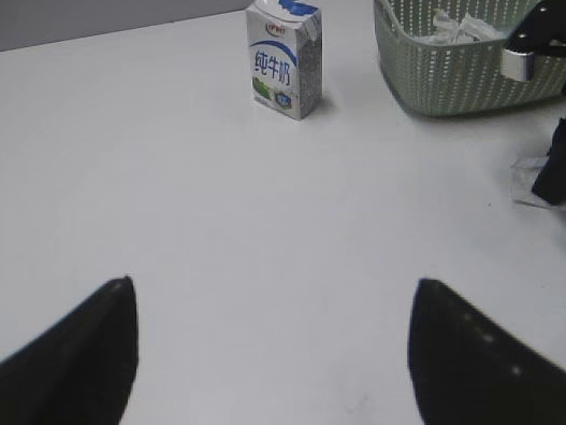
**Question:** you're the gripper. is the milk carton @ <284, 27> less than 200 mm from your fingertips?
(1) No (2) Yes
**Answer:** 1

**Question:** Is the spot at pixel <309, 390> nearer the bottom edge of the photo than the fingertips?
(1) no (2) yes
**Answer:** 2

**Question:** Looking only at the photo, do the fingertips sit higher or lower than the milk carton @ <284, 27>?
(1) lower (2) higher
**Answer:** 1

